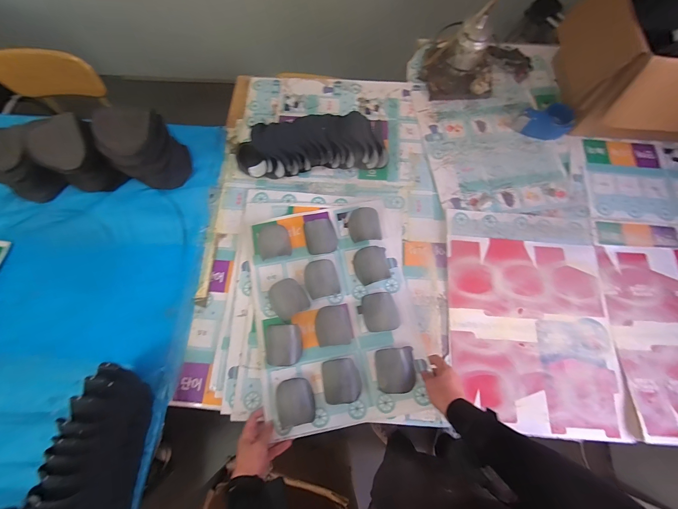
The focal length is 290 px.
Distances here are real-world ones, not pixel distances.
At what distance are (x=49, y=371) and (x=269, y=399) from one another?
542 millimetres

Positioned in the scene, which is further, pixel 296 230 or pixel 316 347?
pixel 296 230

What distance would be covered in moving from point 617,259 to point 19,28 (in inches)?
108.61

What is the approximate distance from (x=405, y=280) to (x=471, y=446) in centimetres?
37.9

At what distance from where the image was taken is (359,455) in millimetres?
1317

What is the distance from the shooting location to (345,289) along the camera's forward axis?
0.752m

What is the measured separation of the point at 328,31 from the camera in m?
2.042

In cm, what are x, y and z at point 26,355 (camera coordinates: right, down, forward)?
(-75.8, 24.5, 70.4)

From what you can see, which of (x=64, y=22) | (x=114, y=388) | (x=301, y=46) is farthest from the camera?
(x=301, y=46)

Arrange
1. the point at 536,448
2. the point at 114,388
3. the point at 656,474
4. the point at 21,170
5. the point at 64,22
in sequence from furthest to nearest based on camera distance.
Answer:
the point at 64,22 > the point at 656,474 > the point at 21,170 > the point at 114,388 > the point at 536,448

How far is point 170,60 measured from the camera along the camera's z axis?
1.883 metres

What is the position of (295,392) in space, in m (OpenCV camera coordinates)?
(-0.097, 0.306, 0.640)

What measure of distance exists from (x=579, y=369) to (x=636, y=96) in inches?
42.19

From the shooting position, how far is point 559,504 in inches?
14.95

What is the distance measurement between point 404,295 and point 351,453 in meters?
0.995

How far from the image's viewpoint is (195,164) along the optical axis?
0.870 meters

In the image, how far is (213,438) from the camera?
1.443 m

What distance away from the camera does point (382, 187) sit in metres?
0.856

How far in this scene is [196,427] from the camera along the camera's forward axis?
1.413m

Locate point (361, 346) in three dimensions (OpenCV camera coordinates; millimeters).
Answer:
(54, 223, 701)

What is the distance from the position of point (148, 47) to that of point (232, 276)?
192.3 centimetres

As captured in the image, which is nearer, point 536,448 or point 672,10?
point 536,448

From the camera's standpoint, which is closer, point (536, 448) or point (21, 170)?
point (536, 448)
